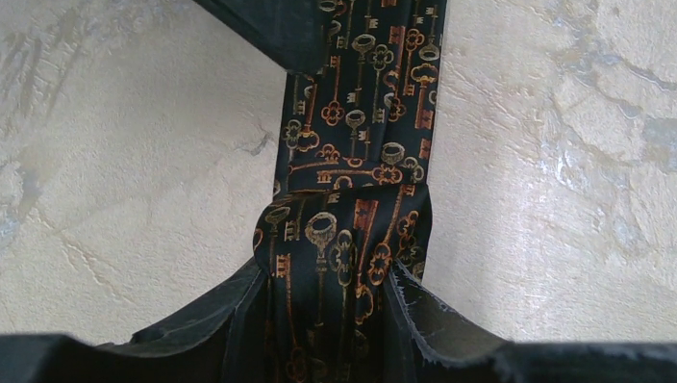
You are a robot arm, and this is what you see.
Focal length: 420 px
Distance of the spot at pixel (169, 302) from the lens?
Answer: 6.5 inches
Distance of the spot at pixel (148, 323) from the lens?
Answer: 6.4 inches
Distance of the spot at pixel (467, 2) from the lens?
Answer: 7.6 inches
Distance of the spot at pixel (658, 363) from the lens?
Answer: 1.3 inches
Distance of the spot at pixel (653, 41) from the lens?
Answer: 7.0 inches
Distance of the spot at pixel (164, 143) from the lens?
Answer: 7.3 inches
